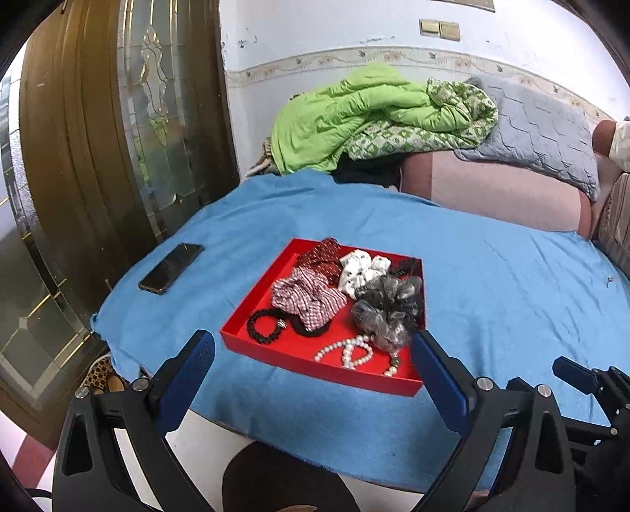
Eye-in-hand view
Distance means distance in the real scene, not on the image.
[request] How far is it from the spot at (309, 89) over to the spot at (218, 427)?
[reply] 120.6 cm or so.
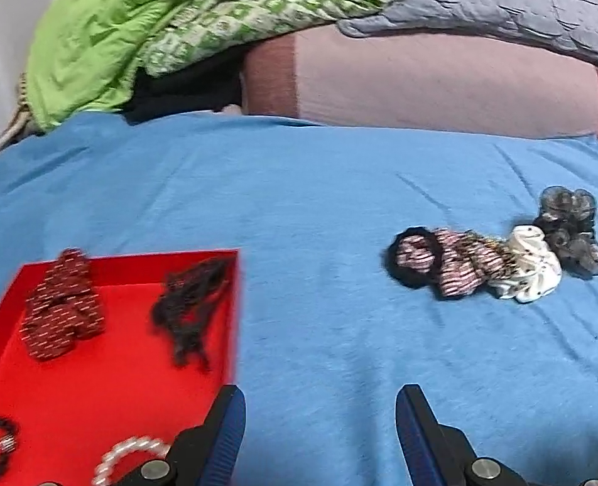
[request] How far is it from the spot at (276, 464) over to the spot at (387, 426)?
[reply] 7.6 cm or so.
